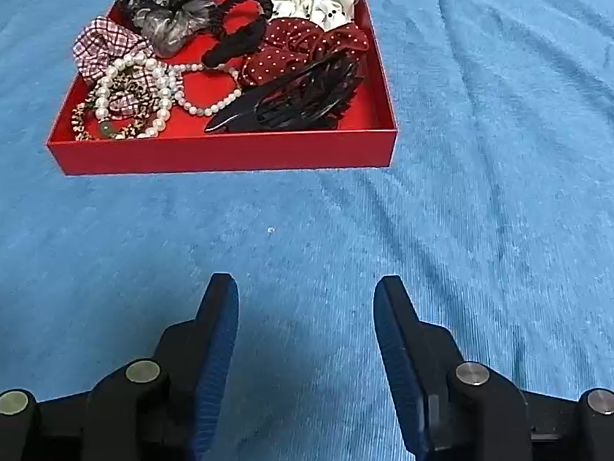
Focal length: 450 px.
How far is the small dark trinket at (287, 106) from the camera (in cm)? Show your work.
Real size ≈ 3.7 cm
Opposite edges: (276, 79), (297, 130)
Apparent size = √((297 − 276)² + (130 − 79)²) = 55 px
Depth = focal length × real size / apparent size = 450 × 3.7 / 55 = 30.3 cm
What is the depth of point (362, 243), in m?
0.261
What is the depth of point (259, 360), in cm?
21.5
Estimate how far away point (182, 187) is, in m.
0.287
